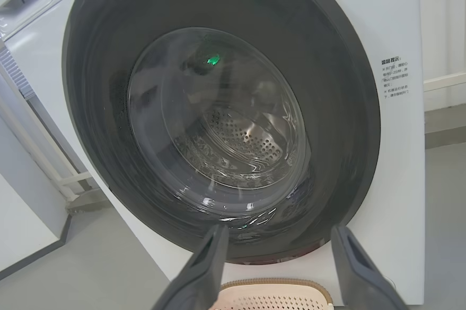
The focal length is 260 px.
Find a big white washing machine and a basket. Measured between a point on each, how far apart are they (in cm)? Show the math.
Big white washing machine: pixel (239, 102), depth ~ 40.4 cm
Basket: pixel (293, 300), depth ~ 54.3 cm
Gap across the image ~ 38.2 cm
Depth gap = 54.3 - 40.4 = 13.9 cm
Total distance = sqrt(gap across the image**2 + depth gap**2) = sqrt(38.2**2 + 13.9**2) = 40.7 cm
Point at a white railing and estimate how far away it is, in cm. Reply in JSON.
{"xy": [62, 181], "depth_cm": 166.0}
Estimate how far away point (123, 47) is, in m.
0.34
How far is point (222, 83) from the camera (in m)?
0.39
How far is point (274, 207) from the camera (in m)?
0.44
